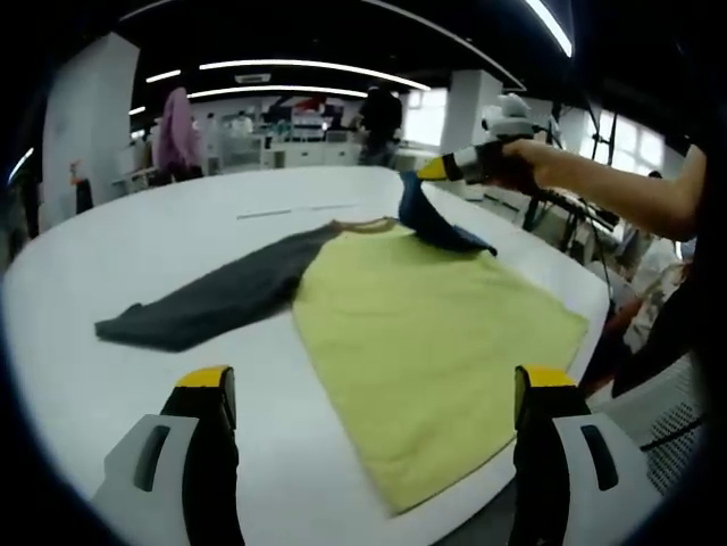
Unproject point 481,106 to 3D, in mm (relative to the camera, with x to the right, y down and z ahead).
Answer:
(1888, -2844, 3224)

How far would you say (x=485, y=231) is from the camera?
21.93 inches

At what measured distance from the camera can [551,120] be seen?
0.533 meters

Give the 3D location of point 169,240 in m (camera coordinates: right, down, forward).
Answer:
(-0.400, -0.055, 0.346)

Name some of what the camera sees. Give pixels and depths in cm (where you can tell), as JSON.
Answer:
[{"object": "smooth white round-edged table", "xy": [148, 228]}, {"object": "dark grey sleeve", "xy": [210, 302], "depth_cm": 23.3}, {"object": "blue sleeve", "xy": [437, 222], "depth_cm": 39.5}]

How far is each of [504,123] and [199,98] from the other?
678.5cm

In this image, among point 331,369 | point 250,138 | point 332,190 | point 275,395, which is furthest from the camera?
point 250,138

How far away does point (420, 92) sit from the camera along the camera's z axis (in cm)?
460.6

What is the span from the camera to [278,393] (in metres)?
0.166

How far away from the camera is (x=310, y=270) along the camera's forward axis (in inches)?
12.51

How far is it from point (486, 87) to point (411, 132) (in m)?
2.328

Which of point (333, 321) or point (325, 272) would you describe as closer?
point (333, 321)

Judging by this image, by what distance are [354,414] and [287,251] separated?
262mm

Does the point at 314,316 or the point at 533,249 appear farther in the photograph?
the point at 533,249

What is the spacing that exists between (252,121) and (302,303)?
6.229 meters

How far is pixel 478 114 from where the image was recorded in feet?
10.850

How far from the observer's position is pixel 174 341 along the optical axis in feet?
0.579

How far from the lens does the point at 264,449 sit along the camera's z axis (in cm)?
12.2
